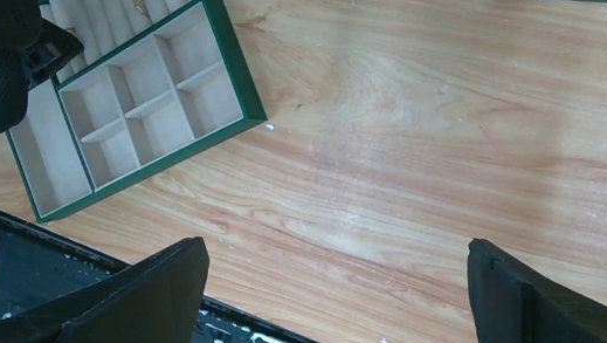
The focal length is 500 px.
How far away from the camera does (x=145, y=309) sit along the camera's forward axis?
110 mm

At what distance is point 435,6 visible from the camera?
29.7 centimetres

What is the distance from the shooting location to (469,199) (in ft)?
0.98

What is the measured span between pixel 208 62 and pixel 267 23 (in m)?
0.05

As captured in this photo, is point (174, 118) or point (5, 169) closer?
point (174, 118)

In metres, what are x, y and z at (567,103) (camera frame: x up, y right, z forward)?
(0.038, 0.149, 0.270)

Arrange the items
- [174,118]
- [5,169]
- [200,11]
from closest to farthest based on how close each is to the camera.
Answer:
1. [200,11]
2. [174,118]
3. [5,169]

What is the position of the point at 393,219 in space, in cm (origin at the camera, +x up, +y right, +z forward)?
(-3.1, 5.8, 31.9)

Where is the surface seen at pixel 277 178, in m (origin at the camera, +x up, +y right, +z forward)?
(-0.005, -0.017, 0.353)

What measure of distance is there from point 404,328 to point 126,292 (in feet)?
0.83

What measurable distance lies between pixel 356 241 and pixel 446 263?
2.39 inches

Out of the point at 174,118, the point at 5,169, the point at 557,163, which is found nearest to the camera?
the point at 557,163

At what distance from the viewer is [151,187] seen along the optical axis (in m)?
0.40

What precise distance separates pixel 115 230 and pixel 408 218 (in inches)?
9.59

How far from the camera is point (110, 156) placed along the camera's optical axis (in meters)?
0.41

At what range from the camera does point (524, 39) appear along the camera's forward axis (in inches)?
10.90

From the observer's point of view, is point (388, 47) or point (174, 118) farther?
point (174, 118)

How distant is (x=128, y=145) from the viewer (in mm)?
403

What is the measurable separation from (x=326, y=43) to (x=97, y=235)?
250 millimetres

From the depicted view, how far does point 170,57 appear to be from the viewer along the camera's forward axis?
0.37 m

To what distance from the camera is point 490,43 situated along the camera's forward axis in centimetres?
28.5

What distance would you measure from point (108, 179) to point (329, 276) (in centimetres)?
19.2

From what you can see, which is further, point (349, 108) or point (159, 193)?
point (159, 193)
